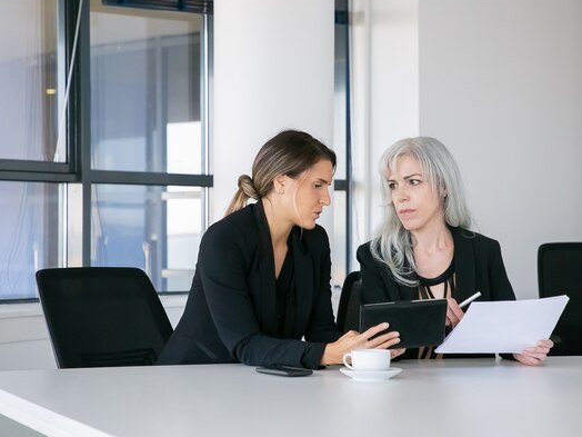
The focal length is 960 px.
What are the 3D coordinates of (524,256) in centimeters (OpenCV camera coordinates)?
(139, 22, 572)

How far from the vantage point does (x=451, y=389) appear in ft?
7.57

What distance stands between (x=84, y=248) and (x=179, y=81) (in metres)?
1.13

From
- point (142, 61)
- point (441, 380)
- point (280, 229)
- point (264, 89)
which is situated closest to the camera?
point (441, 380)

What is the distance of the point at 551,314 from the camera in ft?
8.75

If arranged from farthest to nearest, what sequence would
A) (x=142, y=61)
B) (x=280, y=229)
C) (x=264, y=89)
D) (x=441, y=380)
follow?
1. (x=142, y=61)
2. (x=264, y=89)
3. (x=280, y=229)
4. (x=441, y=380)

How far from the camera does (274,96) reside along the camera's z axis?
4.25m

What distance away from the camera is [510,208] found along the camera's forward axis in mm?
5667

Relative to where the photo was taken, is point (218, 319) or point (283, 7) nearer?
point (218, 319)

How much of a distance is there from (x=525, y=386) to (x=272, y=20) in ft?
7.69

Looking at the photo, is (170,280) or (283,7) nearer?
(283,7)

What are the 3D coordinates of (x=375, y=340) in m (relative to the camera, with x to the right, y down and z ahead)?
(0.22, 0.32, 2.52)

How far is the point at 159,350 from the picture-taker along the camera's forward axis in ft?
10.3

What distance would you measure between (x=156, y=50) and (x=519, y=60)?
214 centimetres

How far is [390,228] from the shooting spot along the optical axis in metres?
3.20

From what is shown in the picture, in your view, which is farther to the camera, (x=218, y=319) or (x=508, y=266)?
(x=508, y=266)

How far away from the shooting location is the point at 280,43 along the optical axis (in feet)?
13.9

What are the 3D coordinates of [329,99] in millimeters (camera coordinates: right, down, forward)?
(176, -547, 4420)

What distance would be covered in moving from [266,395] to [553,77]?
166 inches

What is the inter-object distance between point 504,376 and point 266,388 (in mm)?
695

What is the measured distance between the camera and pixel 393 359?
2.91 meters

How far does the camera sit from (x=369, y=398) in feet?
7.07

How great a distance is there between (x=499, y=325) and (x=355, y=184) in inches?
127
